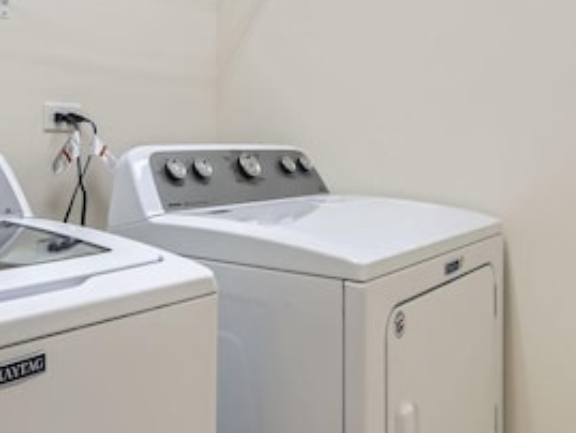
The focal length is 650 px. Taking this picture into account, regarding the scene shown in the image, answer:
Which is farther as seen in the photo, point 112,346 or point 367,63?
point 367,63

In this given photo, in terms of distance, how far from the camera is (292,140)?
7.06 feet

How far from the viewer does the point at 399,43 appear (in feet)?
6.23

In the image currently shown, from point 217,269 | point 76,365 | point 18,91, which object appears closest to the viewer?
point 76,365

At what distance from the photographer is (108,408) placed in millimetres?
848

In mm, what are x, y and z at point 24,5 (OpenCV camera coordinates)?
(-715, -572, 1664)

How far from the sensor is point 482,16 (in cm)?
175

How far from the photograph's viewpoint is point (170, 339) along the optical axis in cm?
92

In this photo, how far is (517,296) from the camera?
70.1 inches

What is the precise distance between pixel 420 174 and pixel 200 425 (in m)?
1.13

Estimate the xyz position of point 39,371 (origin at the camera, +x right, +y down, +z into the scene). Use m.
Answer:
(-0.29, 0.18, 0.77)

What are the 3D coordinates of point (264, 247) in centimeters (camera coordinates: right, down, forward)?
(-5, 5, 125)

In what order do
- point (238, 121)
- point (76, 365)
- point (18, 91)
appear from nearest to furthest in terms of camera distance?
point (76, 365) < point (18, 91) < point (238, 121)

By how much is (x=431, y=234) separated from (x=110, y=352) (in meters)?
0.80

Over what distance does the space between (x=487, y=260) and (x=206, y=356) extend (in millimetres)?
912

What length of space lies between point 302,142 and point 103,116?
2.11 feet

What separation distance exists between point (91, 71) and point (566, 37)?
1307 millimetres

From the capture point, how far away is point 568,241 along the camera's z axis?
1693 millimetres

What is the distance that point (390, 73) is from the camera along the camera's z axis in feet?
6.31

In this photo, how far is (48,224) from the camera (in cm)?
127

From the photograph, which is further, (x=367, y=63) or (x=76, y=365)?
(x=367, y=63)

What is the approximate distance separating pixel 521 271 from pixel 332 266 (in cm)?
80

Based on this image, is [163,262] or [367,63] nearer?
[163,262]
